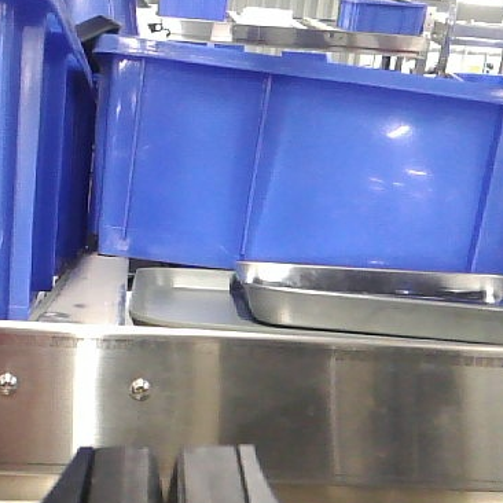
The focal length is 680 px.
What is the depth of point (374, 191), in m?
0.557
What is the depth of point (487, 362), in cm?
30.4
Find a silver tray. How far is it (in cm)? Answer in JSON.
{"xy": [452, 308], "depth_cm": 41.3}
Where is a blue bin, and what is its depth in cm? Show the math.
Location: (232, 157)
Opposite edges: (342, 264), (364, 69)
Size in the image = √((364 − 342)² + (264 − 69)²) = 196 px
Actual size ≈ 15.5 cm
Depth = focal length × actual size ÷ size in the image = 680 × 15.5 ÷ 196 = 53.8 cm
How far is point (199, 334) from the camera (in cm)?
30.0
